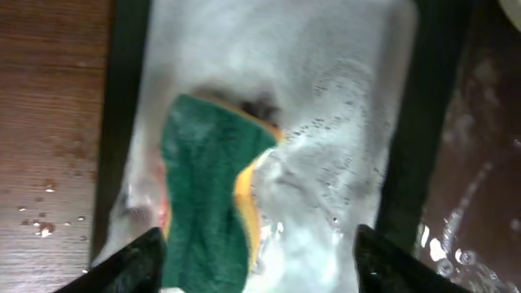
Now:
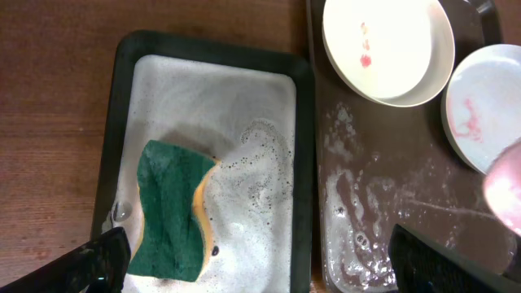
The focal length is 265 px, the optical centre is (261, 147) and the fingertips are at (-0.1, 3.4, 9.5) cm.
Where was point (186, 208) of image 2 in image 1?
[226, 203]
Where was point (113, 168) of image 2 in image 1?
[124, 132]
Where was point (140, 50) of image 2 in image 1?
out of view
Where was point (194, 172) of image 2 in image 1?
[244, 152]
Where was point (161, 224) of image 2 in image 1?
[193, 218]
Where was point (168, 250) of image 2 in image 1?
[201, 255]
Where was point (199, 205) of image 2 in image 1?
[246, 196]
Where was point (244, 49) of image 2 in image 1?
out of view
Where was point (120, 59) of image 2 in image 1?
out of view
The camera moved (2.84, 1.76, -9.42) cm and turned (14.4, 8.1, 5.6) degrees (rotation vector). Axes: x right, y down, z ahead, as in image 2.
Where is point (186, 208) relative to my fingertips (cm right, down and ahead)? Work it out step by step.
Match in image 1: (226, 203)
Lens distortion: small
Corrected for the turn = (226, 203) rotated by (-14.4, -8.1, -5.6) degrees = (191, 287)
Shift in y = 287 - 208 = 79 px
Pixels from centre = 287 - 147 = 140 px
Depth = (focal length * move down - pixels from centre * move ahead) / shift = (265 * 1.76 - 140 * (-9.42)) / 79 = (466.4 - (-1318.8)) / 79 = 1785.2 / 79 = 22.6 cm
Right of the camera = (x - centre x) * depth / focal length = (186 - 261) * 22.6 / 265 = -6.4 cm
Down from the camera = (y - centre y) * depth / focal length = (208 - 147) * 22.6 / 265 = 5.2 cm
Offset = (right, down, depth) - fingertips = (-6.4, 5.2, 22.6) - (-0.1, 3.4, 9.5) = (-6.3, 1.8, 13.1) cm
Is that point where the fingertips would close? no
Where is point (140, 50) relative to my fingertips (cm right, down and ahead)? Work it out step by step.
Match in image 1: out of view, so can't triangulate
Depth ≈ 25.9 cm
Right of the camera = (x - centre x) * depth / focal length = (140 - 261) * 25.9 / 265 = -11.8 cm
Down from the camera = (y - centre y) * depth / focal length = (50 - 147) * 25.9 / 265 = -9.5 cm
Offset = (right, down, depth) - fingertips = (-11.8, -9.5, 25.9) - (-0.1, 3.4, 9.5) = (-11.7, -12.9, 16.4) cm
Is that point where the fingertips would close? no
